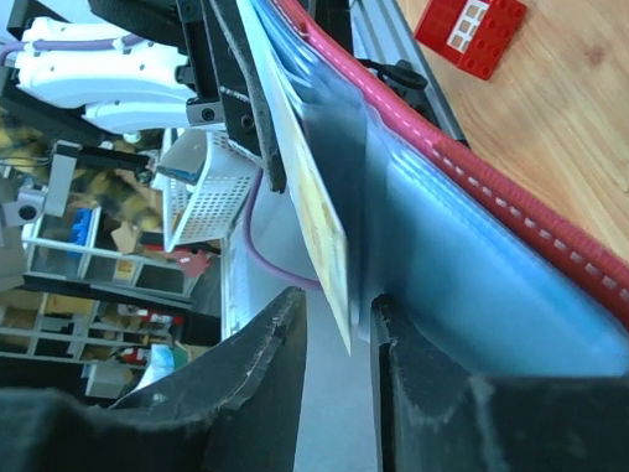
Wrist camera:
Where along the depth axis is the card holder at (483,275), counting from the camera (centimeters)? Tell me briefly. The camera is separated from the card holder at (483,275) by 9.8 cm.
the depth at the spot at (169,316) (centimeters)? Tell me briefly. From the viewpoint of this photo, the spot at (169,316) is 447.6 cm away.
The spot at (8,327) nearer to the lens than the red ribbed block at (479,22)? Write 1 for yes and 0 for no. 0
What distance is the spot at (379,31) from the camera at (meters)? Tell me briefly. The camera sees the spot at (379,31) at a depth of 0.636 m.
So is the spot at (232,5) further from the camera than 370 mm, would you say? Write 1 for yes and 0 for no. 0
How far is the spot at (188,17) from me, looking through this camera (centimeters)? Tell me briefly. The depth of the spot at (188,17) is 22.4 cm.
